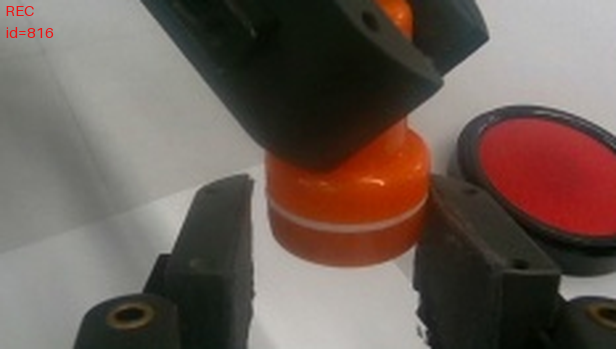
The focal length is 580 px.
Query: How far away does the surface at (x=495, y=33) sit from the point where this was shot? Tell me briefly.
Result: Maybe 279 mm.
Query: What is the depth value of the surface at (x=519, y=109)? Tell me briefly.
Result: Maybe 215 mm.
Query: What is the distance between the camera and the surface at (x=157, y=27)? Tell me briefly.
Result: Maybe 245 mm.
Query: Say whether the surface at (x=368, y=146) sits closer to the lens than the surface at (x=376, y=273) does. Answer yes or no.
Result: Yes.
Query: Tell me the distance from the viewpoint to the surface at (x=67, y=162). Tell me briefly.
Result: 186 mm from the camera.
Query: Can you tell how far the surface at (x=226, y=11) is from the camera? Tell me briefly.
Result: Roughly 92 mm from the viewpoint.
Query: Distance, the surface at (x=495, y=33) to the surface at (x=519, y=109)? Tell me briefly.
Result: Around 78 mm, point to point.
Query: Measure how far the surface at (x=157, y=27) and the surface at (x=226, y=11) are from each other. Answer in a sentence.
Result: It comes to 166 mm.
